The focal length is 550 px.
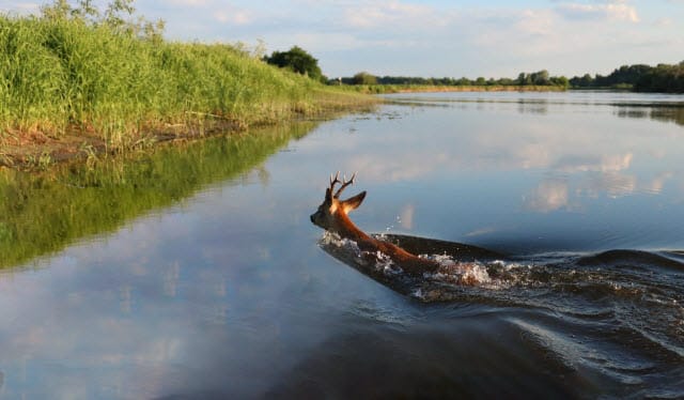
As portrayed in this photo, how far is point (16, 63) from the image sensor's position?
11203mm

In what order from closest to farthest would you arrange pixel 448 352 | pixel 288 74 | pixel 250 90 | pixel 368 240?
pixel 448 352, pixel 368 240, pixel 250 90, pixel 288 74

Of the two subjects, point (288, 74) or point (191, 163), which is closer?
point (191, 163)

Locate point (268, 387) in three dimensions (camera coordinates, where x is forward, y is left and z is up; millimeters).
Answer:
(3744, 501, -1284)

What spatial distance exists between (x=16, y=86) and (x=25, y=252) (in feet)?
20.7

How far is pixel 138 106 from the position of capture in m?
14.4

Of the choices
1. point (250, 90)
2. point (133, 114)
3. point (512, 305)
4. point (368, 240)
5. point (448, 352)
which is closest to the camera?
point (448, 352)

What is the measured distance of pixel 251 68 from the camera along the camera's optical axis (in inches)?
961

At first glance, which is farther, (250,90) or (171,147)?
(250,90)

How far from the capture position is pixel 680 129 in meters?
20.6

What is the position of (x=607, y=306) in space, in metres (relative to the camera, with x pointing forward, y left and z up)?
(4.98, -2.42, -0.97)

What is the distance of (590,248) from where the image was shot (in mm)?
6723

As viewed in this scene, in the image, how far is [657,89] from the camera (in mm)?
72812

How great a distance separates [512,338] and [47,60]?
11.8 m

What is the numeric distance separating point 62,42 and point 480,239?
11.1 meters

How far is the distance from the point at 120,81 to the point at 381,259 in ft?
34.0

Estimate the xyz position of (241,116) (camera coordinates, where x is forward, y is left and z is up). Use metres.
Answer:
(21.30, 3.93, 3.27)

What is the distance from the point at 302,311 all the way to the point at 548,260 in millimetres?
3083

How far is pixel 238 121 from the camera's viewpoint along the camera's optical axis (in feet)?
69.5

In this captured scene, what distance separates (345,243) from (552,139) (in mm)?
13695

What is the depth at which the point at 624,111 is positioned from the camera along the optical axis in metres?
32.1

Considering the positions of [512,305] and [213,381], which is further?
[512,305]

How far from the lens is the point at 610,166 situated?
12758mm
